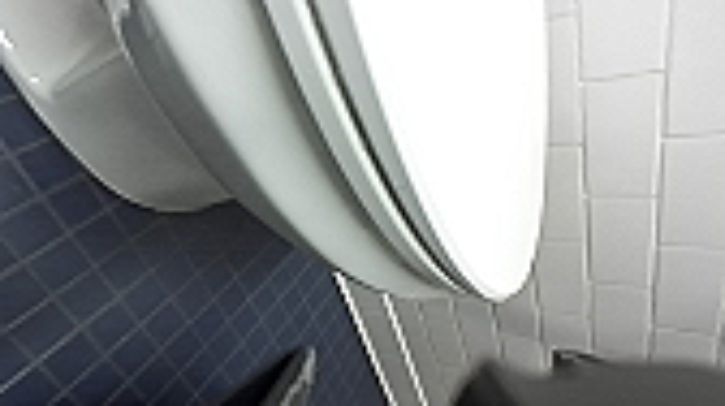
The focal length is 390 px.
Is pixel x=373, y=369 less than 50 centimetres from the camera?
No
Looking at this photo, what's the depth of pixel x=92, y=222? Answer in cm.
Pixel x=92, y=222 sits about 48.8 centimetres away.
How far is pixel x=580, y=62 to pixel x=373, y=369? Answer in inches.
Roughly 32.5 inches in a straight line.
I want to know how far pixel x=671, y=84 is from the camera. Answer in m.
About 0.444 metres from the camera.
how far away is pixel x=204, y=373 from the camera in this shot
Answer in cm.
Roughly 60.6 centimetres.
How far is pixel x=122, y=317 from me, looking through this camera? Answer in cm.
Depth: 51.3 centimetres.
